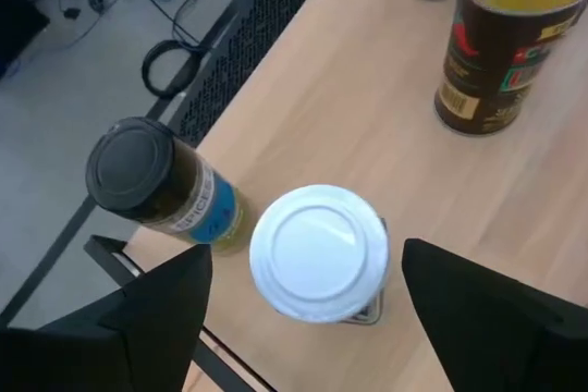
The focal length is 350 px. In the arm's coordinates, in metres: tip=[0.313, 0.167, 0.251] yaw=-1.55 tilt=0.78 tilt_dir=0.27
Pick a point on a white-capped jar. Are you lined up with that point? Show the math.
White-capped jar: at (320, 253)
Going straight down, the gripper lands at: (310, 263)
Offset right in the picture ≈ 0.003 m
Offset up in the picture ≈ 0.003 m
Picture right, in the arm's axes = (cos(yaw), sin(yaw)) = (cos(-1.55), sin(-1.55)) = (0.021, -1.000)
Picture up, in the arm's axes = (-sin(yaw), cos(yaw)) = (1.000, 0.021)
Move = offset right * picture right + offset up * picture up = 0.003 * (0.021, -1.000) + 0.003 * (1.000, 0.021) = (0.003, -0.003) m
New position = tip + move = (0.313, 0.167) + (0.003, -0.003) = (0.316, 0.164) m
Length of the move = sqrt(0.003^2 + (-0.003)^2) = 0.004 m
Lined up (within 0.02 m)? 0.004 < 0.02, so yes
